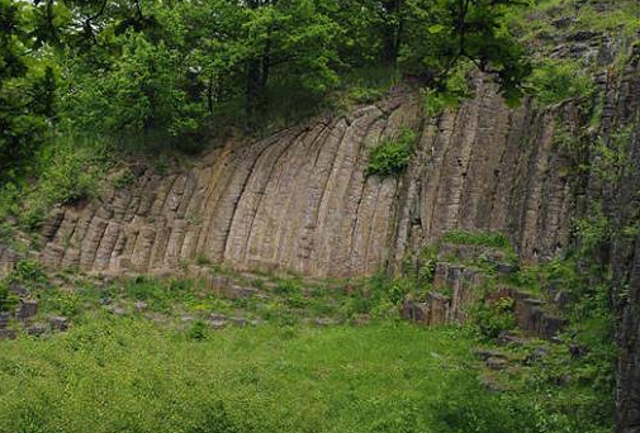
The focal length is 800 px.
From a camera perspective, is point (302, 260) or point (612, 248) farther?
point (302, 260)

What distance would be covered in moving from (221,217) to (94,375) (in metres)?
7.17

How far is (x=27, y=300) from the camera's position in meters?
15.0

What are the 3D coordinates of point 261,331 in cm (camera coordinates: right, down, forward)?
(-99, 196, 1380)

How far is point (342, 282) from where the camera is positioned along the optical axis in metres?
15.4

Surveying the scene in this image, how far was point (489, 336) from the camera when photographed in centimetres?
1182

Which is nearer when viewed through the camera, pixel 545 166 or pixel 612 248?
pixel 612 248

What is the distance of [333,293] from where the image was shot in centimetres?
1522

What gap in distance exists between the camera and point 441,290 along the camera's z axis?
13.5m

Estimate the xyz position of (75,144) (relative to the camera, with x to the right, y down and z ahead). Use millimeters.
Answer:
(-5700, -1678, 18877)

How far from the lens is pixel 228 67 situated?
58.8 feet

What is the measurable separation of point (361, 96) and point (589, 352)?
10116mm

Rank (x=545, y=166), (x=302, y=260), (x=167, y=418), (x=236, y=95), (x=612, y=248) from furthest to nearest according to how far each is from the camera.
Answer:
(x=236, y=95), (x=302, y=260), (x=545, y=166), (x=612, y=248), (x=167, y=418)

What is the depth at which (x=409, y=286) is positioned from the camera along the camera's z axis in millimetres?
14469

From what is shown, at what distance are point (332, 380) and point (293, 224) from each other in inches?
234

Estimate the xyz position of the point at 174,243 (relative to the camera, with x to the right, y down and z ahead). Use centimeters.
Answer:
(-302, 56, 1674)

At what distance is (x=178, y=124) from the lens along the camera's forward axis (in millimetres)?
18186

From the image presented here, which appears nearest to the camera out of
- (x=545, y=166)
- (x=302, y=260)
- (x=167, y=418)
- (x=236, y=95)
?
(x=167, y=418)

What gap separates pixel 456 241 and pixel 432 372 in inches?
156

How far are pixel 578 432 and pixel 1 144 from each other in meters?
5.95

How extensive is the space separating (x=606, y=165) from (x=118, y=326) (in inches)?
328

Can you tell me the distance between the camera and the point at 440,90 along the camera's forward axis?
3.29 m

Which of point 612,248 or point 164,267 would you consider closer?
point 612,248
